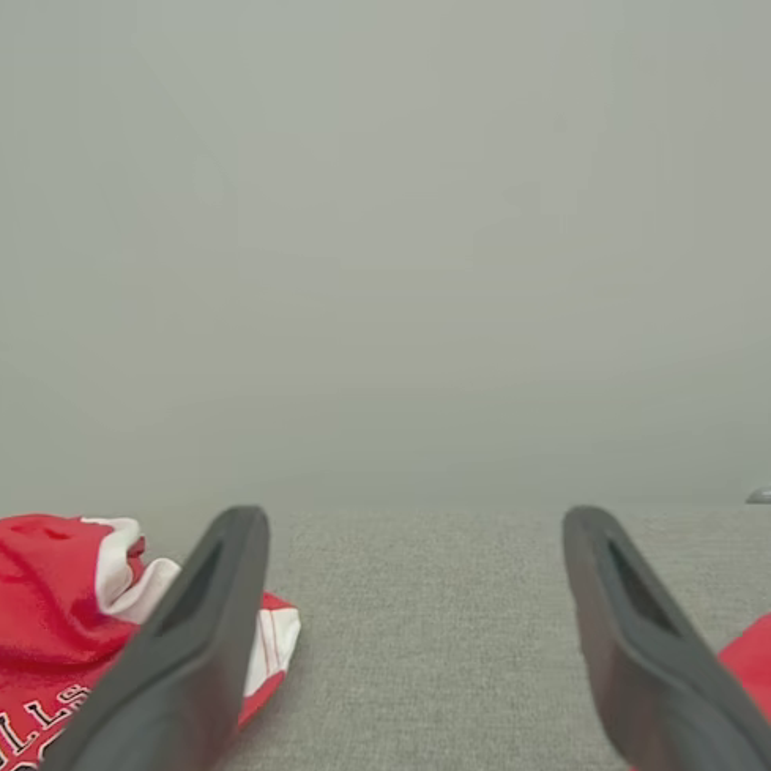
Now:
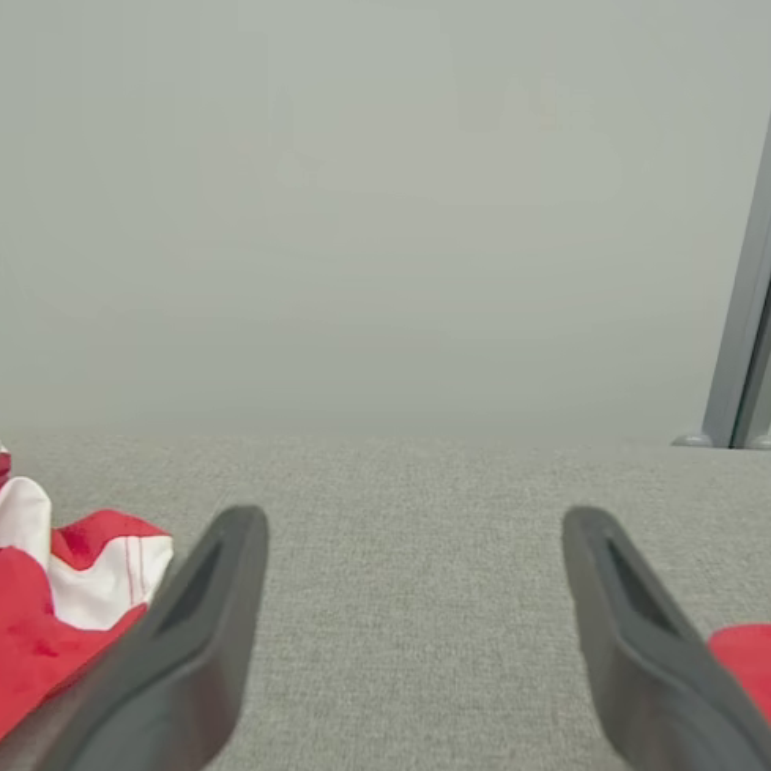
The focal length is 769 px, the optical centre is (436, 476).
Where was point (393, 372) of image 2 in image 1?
[469, 441]
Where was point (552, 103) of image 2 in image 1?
[612, 184]
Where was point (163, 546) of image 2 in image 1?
[290, 618]
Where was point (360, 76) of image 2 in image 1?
[431, 171]
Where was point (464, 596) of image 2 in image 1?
[569, 658]
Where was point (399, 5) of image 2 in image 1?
[466, 106]
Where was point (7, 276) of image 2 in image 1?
[110, 368]
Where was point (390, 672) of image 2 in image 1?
[509, 730]
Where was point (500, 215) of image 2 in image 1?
[567, 289]
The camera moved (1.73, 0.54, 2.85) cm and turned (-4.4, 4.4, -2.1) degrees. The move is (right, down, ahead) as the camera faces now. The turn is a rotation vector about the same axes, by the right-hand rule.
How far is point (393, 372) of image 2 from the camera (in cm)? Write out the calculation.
Match in image 1: (469, 441)
Lens distortion: small
Corrected for the turn = (469, 441) rotated by (4.4, -4.4, 2.1) degrees = (412, 382)
Shift in x = 412 − 393 = 19 px
Pixels from centre = 412 − 436 = -24 px
Depth = (focal length × move right − pixels from centre × move ahead) ÷ shift = (769 × 1.73 − (-24) × 2.85) ÷ 19 = (1330.37 − (-68.4)) ÷ 19 = 1398.77 ÷ 19 = 73.6 cm
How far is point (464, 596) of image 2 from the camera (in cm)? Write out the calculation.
Match in image 1: (569, 658)
Lens distortion: small
Corrected for the turn = (569, 658) rotated by (4.4, -4.4, 2.1) degrees = (502, 599)
Shift in x = 502 − 464 = 38 px
Pixels from centre = 502 − 436 = 66 px
Depth = (focal length × move right − pixels from centre × move ahead) ÷ shift = (769 × 1.73 − 66 × 2.85) ÷ 38 = (1330.37 − 188.1) ÷ 38 = 1142.27 ÷ 38 = 30.1 cm
